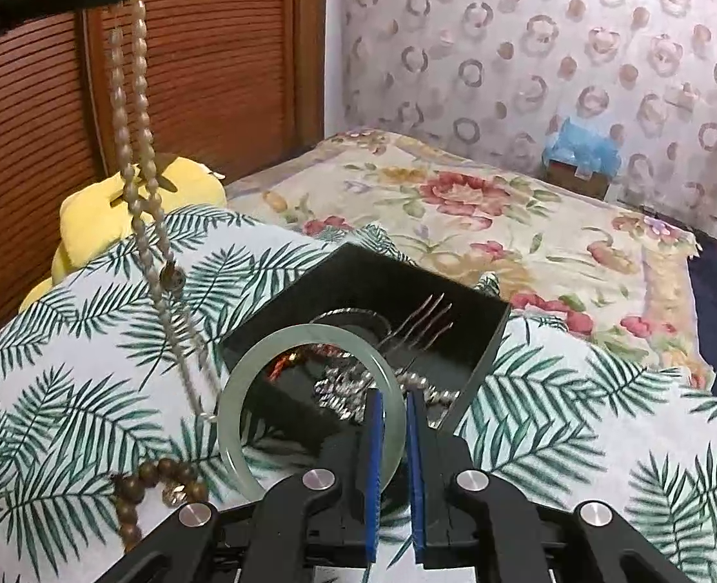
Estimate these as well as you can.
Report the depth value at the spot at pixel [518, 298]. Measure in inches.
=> 29 in
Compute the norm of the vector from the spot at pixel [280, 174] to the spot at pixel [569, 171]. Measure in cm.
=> 128 cm
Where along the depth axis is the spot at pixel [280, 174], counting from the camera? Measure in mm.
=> 1092 mm
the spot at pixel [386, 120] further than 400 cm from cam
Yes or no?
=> No
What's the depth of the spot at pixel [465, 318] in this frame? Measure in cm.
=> 25 cm
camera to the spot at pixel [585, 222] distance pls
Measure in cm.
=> 102 cm
